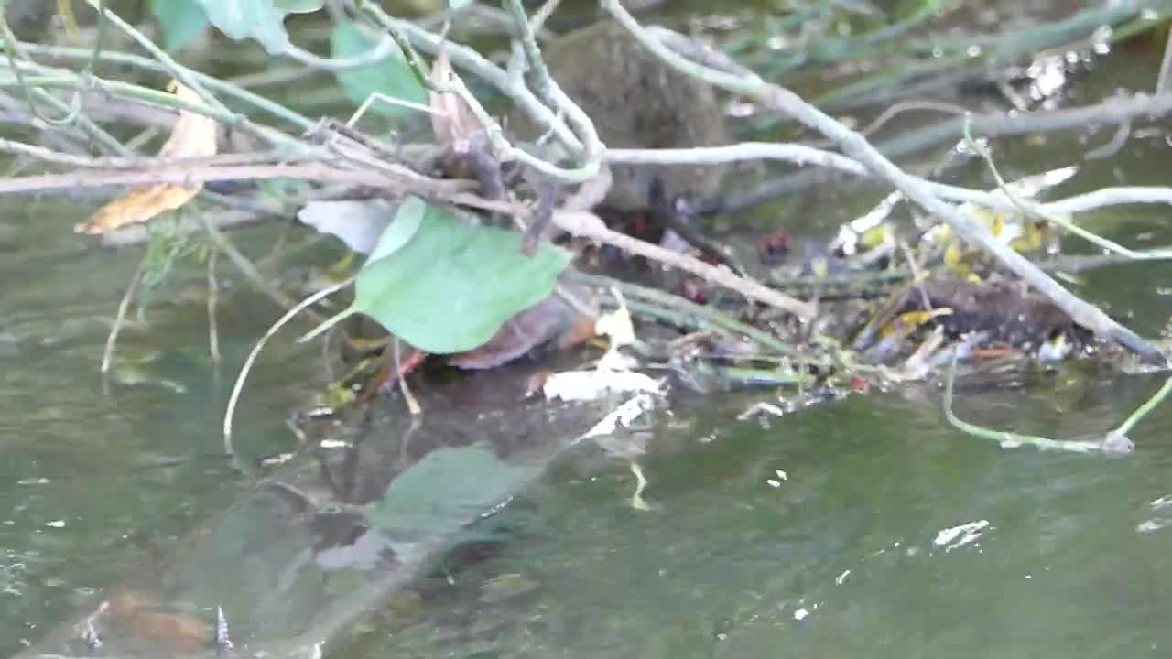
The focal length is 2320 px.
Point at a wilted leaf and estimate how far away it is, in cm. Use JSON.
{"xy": [449, 279], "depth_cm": 83.2}
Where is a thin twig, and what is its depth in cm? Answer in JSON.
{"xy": [256, 351], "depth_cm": 84.0}
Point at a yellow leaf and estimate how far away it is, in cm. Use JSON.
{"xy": [161, 194], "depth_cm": 84.5}
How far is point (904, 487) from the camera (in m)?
0.777
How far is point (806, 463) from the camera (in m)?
0.799
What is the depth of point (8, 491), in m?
0.816
